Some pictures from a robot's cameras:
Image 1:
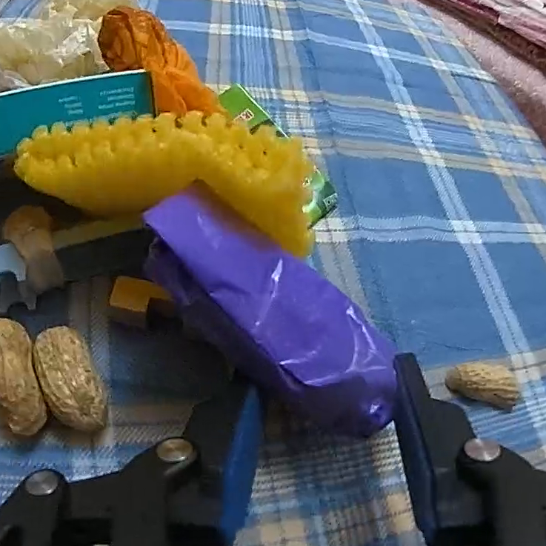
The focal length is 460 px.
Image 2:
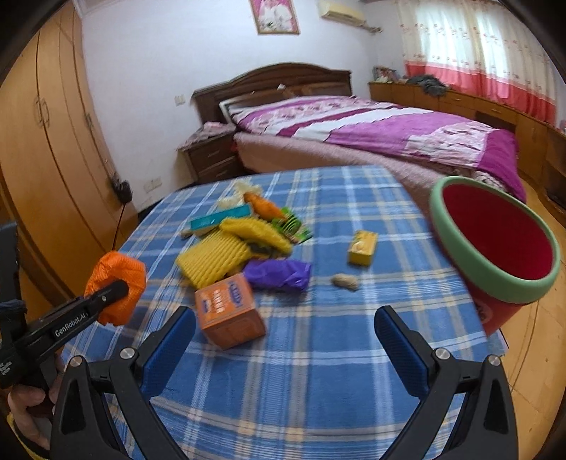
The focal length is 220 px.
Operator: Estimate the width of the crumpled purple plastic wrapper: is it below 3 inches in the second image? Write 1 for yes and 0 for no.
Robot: 1
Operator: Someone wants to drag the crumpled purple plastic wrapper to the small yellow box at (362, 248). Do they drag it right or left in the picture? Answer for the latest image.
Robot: right
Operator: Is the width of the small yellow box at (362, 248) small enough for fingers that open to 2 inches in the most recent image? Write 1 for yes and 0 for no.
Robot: 1
